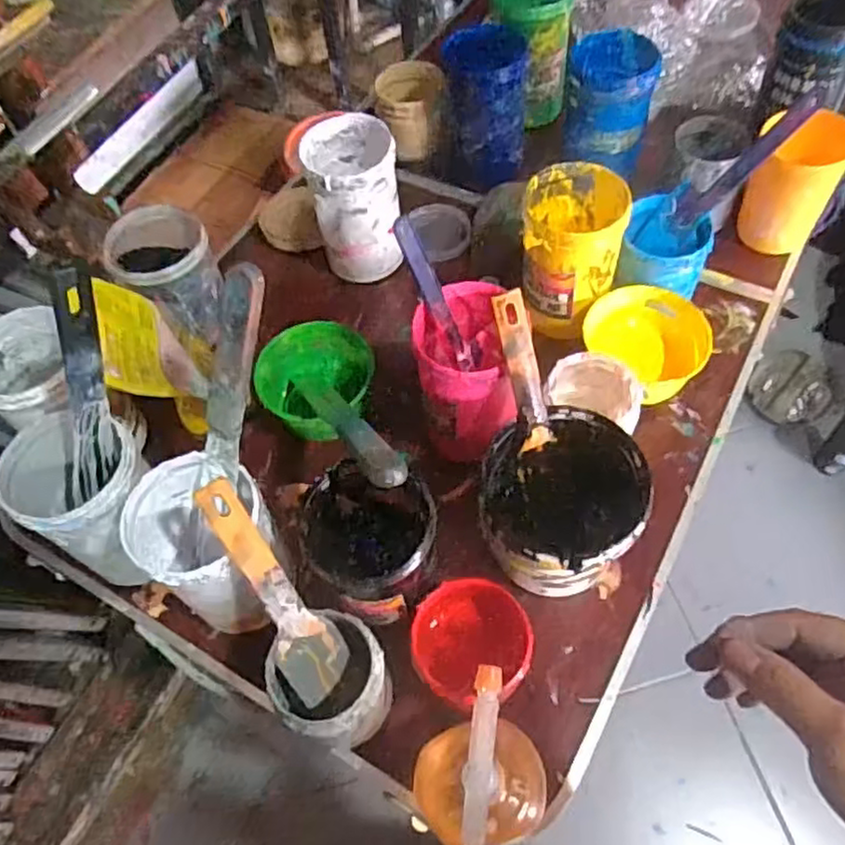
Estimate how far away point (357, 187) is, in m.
0.702
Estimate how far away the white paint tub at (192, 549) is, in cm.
54.6
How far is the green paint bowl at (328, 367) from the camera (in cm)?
69.0
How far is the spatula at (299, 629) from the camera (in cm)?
47.7
